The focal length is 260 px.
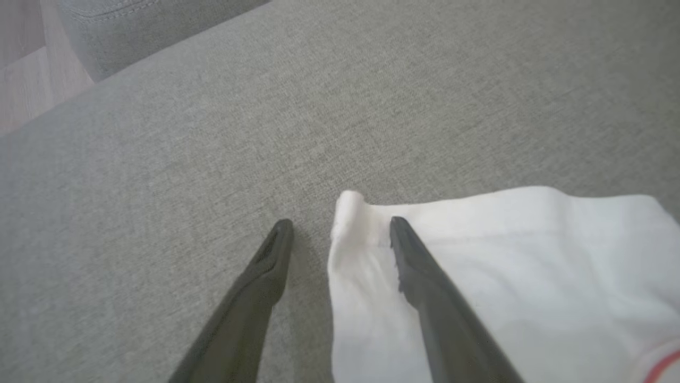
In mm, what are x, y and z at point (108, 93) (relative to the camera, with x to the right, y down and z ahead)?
(-134, -63, 144)

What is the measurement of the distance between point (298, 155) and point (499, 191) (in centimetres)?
8.7

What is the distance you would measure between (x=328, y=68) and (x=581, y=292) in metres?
0.145

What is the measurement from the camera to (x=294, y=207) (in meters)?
0.110

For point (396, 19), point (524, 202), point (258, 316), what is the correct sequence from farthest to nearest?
1. point (396, 19)
2. point (524, 202)
3. point (258, 316)

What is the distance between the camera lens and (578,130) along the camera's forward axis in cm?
11.4

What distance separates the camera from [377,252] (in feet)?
0.333

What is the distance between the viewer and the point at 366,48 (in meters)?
0.137

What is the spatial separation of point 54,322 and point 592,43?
29.0 cm

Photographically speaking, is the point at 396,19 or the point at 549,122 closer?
the point at 549,122

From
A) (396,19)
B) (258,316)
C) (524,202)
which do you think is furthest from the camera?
(396,19)

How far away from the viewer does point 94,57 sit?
0.250 metres

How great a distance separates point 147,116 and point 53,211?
6.4 centimetres

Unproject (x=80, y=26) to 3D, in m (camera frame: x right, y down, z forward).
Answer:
(-0.250, -0.171, 0.233)

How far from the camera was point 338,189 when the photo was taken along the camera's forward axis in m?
0.111

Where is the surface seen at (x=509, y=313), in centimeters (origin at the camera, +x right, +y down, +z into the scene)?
(6.0, 3.9, 9.0)

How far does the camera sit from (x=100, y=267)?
0.108 m

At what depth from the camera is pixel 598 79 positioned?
12.1 centimetres

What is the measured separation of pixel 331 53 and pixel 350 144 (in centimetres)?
5.8

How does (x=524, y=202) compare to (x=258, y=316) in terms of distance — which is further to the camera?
(x=524, y=202)

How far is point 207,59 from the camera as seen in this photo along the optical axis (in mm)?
146

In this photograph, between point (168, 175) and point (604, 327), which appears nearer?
point (604, 327)

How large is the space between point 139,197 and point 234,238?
0.052 m
